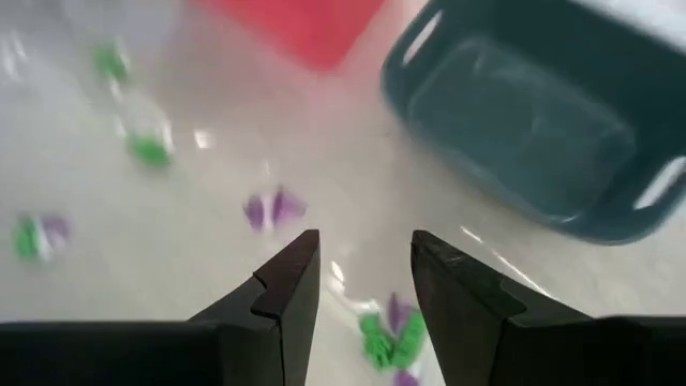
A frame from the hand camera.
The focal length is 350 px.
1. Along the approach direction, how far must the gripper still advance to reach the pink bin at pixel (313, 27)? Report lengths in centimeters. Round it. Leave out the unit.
20
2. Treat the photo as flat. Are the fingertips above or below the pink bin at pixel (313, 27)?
below
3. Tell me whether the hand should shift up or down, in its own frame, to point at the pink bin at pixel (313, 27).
up
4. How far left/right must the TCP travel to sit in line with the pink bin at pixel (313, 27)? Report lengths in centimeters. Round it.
left by 3
